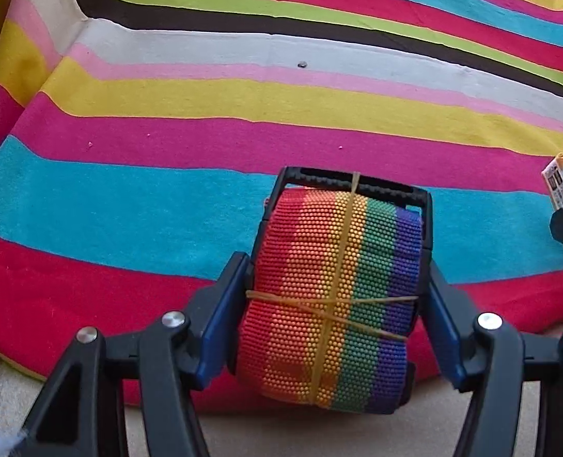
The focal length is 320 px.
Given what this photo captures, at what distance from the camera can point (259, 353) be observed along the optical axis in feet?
0.291

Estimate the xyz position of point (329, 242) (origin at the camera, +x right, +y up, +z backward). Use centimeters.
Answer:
(1.4, -0.4, -9.5)

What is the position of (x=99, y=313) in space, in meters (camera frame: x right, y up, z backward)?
(-0.089, -0.044, -0.133)

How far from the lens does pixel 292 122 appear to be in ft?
0.653

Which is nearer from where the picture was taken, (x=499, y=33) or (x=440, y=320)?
(x=440, y=320)

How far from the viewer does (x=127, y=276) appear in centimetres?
14.3

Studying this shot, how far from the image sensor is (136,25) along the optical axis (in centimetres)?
25.0

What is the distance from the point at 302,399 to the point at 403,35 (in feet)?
1.145

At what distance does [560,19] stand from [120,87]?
2.299 feet

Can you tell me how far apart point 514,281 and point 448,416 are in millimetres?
89

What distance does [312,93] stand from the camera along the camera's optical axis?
216mm

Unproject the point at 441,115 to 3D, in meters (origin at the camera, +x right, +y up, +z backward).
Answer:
(0.124, 0.086, -0.214)

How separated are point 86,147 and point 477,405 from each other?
0.231m

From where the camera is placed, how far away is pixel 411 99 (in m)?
0.221

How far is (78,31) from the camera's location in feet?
0.703

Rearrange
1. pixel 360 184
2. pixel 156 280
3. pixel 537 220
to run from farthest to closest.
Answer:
pixel 537 220
pixel 156 280
pixel 360 184

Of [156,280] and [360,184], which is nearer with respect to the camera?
[360,184]

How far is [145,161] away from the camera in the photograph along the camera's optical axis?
177 mm

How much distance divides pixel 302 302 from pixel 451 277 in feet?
0.331

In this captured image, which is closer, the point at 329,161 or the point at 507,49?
the point at 329,161

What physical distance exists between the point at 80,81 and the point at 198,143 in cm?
13.1

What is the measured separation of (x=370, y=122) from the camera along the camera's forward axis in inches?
8.00

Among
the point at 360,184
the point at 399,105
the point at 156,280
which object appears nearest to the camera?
the point at 360,184
